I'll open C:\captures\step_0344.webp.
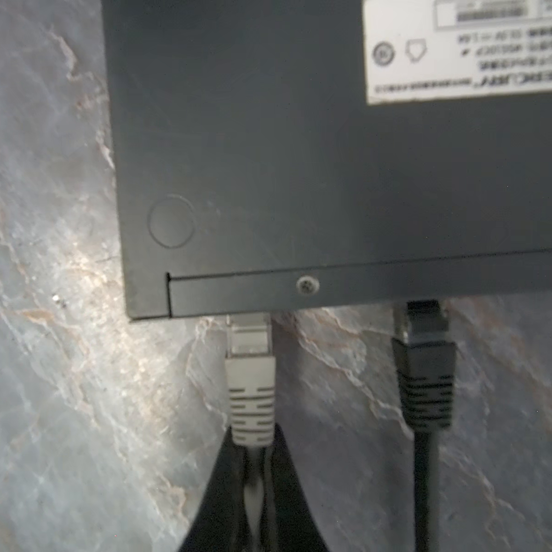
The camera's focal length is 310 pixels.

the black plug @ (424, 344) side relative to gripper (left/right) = right
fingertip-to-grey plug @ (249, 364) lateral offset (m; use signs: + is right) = 0.001
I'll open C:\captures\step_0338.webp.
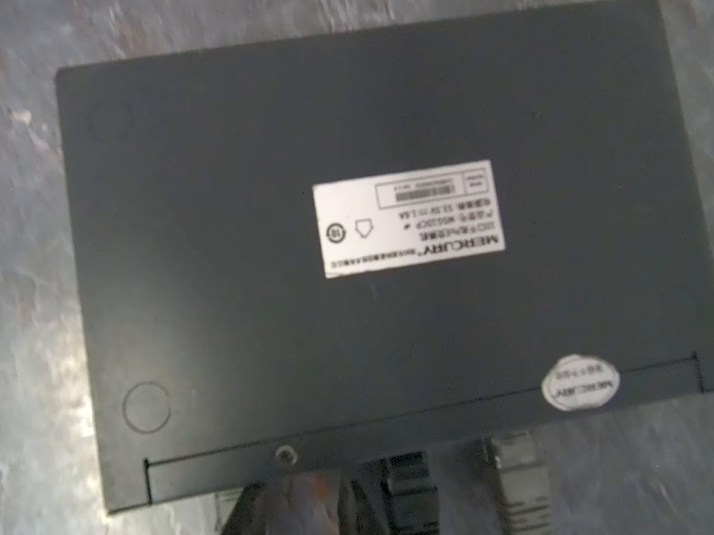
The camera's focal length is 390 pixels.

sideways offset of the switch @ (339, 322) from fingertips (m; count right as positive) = 0.011
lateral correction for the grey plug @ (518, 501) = right
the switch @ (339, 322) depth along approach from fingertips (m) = 0.019
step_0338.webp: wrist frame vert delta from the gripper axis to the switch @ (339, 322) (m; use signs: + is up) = 0.037
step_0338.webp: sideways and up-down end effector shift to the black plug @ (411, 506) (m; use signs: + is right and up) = (0.029, -0.004)
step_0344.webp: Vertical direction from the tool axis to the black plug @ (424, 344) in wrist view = up
